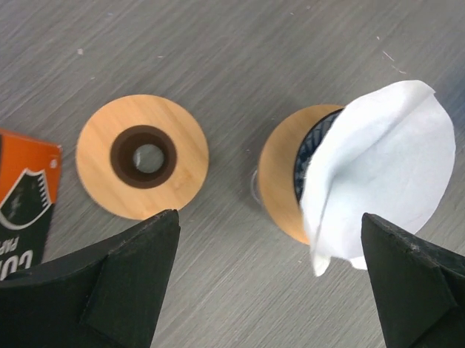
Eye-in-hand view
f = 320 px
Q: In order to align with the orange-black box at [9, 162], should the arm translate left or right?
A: left
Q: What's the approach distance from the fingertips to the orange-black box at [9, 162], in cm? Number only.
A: 7.7
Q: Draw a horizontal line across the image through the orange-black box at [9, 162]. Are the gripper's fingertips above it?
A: no
